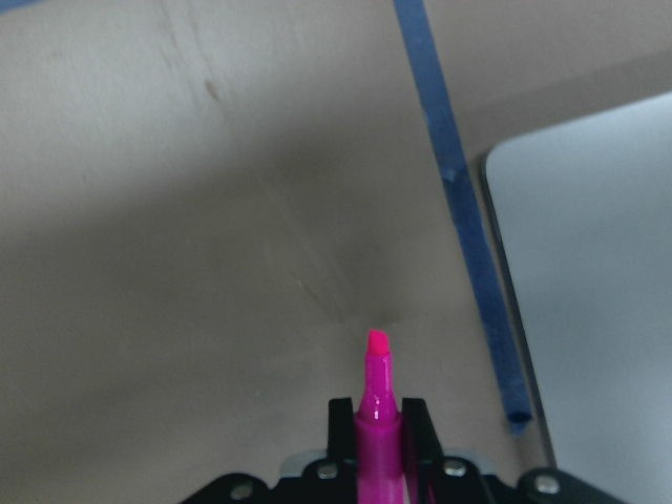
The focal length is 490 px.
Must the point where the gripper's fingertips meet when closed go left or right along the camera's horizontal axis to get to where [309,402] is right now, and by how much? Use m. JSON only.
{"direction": "left", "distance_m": 0.024}

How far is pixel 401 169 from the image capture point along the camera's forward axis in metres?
0.177

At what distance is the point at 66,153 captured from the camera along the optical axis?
17.6cm

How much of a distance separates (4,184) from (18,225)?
1.5cm

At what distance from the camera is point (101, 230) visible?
0.589ft

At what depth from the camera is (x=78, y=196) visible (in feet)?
0.583

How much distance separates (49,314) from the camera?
0.602 feet

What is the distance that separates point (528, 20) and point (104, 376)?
20.3cm

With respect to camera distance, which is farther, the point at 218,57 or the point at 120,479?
the point at 120,479

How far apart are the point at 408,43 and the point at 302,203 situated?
0.067m

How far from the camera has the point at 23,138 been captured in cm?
17.5

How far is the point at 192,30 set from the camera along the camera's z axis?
6.71 inches

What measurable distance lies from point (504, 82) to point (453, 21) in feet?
0.092

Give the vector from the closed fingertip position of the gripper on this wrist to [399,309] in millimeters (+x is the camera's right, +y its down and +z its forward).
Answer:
(10, -37, 23)

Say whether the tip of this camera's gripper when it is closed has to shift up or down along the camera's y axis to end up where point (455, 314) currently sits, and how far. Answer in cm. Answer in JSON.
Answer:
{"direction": "up", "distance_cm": 3.5}

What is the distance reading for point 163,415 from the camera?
0.189 meters

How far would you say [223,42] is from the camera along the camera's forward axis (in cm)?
17.1

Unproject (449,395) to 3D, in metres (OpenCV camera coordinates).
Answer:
(0.043, 0.055, 0.188)

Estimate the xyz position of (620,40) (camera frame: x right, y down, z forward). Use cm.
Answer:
(9.9, -7.5, 17.1)

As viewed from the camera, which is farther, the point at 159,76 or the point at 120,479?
the point at 120,479

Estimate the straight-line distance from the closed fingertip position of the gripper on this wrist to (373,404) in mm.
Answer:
21

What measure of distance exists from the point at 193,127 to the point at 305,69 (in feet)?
0.147

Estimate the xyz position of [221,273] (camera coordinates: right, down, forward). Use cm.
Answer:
(-4.4, 0.7, 18.2)

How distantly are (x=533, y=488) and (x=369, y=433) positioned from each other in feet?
0.149
